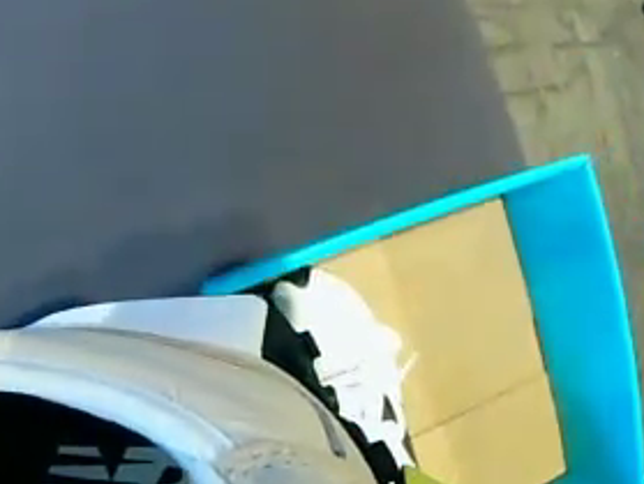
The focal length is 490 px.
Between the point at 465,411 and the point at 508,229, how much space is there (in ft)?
0.630

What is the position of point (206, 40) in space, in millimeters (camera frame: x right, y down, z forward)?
(-108, -186, 412)

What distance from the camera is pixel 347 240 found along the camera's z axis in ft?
0.960

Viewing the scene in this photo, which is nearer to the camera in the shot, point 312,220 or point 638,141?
point 312,220

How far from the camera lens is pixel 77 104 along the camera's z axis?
38.8 cm

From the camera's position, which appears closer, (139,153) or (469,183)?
(139,153)

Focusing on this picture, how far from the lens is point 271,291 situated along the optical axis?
0.374 m

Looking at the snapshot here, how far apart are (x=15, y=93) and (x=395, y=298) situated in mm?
412

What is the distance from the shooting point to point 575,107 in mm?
1396

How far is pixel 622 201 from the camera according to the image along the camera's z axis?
1.439 m

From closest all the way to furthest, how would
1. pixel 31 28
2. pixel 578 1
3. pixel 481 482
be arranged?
pixel 31 28, pixel 481 482, pixel 578 1

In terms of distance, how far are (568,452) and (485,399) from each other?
5.53 inches

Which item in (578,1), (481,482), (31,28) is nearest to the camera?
(31,28)

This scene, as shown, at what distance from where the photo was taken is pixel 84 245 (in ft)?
1.279

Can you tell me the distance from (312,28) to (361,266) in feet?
0.755

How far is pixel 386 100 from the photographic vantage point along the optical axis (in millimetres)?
446

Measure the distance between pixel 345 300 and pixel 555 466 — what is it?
13.88 inches

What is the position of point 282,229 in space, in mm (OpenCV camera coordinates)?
(-34, -11, 426)

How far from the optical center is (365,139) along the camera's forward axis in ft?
1.449

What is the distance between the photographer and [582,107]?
140.4 centimetres

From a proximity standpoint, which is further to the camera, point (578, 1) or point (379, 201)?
point (578, 1)

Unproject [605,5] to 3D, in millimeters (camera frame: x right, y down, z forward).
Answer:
(1024, -924, 1442)

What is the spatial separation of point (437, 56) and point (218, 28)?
0.215m
